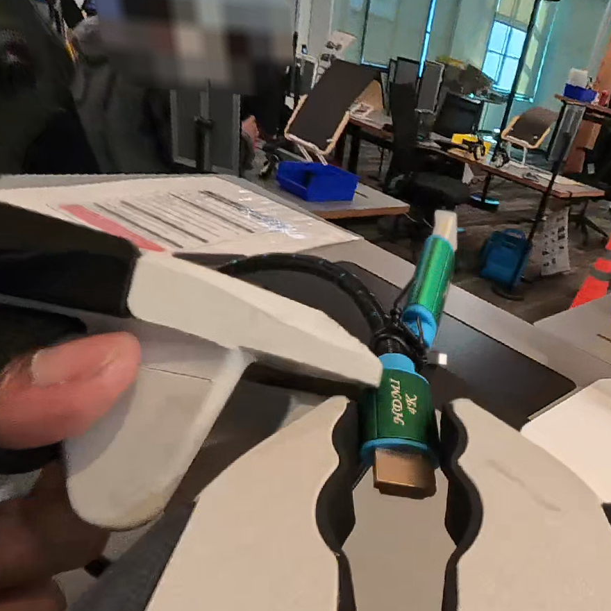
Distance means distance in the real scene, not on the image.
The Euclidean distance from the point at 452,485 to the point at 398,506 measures seventeen centimetres.
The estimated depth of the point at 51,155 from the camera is one hundred seventy-nine centimetres.
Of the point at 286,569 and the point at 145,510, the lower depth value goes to the point at 286,569.
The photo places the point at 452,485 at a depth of nine centimetres.
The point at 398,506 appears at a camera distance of twenty-five centimetres.
